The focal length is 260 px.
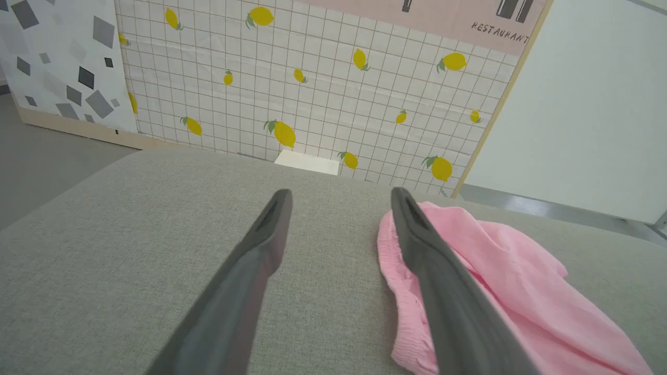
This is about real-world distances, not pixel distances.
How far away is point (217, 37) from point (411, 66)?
602 millimetres

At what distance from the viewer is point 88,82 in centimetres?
88.0

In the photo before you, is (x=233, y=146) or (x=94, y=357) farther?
(x=233, y=146)

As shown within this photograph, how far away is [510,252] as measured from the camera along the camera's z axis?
0.771 ft

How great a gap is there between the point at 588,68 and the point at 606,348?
1.141 metres

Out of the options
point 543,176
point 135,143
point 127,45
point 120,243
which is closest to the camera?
point 120,243

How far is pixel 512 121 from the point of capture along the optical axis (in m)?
1.007

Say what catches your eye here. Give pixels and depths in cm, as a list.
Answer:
- garment (499, 282): 22.6 cm

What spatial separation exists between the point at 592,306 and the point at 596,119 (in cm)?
118.2

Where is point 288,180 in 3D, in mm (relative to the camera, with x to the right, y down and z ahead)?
(-68, 5, 392)

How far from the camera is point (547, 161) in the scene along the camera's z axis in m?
1.076

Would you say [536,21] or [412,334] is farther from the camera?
[536,21]

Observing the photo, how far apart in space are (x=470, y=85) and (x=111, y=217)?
2.962 ft

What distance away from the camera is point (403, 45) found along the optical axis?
74.0 centimetres

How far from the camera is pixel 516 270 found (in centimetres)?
22.2

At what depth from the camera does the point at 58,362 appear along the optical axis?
154mm

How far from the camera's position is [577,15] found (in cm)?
81.4

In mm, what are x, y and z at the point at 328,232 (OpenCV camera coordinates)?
(-4, 65, 300)
